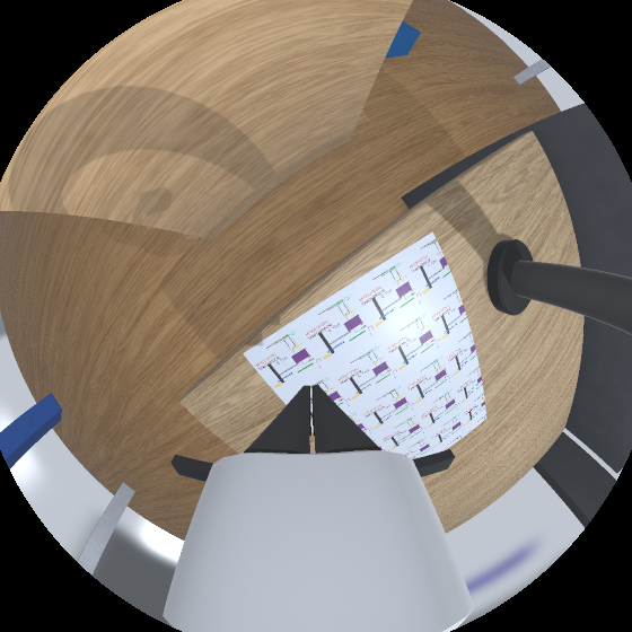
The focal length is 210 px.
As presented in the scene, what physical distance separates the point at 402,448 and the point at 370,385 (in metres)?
0.126

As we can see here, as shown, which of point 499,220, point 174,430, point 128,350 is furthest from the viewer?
point 174,430

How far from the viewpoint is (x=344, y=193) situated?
748 millimetres

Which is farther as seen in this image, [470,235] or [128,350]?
[128,350]

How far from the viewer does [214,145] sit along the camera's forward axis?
303mm

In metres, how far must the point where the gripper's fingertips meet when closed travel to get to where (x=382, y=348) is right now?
0.095

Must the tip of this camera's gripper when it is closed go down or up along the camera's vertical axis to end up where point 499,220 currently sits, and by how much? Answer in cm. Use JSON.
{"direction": "up", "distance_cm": 16.0}

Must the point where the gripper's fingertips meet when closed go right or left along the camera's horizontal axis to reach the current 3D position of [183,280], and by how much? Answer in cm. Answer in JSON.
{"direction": "left", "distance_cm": 57.0}

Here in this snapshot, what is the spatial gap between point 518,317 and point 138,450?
2191 millimetres

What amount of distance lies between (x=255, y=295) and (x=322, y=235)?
13.86 inches

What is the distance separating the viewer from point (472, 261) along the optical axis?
17.6 centimetres

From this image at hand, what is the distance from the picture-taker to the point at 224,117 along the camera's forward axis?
0.806ft

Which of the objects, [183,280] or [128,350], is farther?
[128,350]

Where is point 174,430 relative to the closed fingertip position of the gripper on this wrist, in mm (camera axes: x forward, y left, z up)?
(857, 871, -658)

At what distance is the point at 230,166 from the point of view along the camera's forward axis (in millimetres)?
415

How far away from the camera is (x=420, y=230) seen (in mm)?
168

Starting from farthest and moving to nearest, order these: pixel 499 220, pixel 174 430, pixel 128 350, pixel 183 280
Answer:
pixel 174 430
pixel 128 350
pixel 183 280
pixel 499 220

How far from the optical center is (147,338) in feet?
2.757

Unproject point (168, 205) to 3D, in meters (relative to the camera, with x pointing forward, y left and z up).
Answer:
(0.367, 0.343, 0.256)

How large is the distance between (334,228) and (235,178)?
1.389ft

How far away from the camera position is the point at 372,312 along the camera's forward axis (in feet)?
0.601

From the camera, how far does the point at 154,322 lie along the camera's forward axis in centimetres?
82.5

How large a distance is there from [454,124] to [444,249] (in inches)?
49.64

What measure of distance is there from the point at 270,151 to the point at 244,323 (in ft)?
2.118

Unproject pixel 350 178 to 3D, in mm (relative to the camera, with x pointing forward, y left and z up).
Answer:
(733, -139, 554)

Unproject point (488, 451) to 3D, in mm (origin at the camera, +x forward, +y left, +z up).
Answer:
(264, -343, -271)
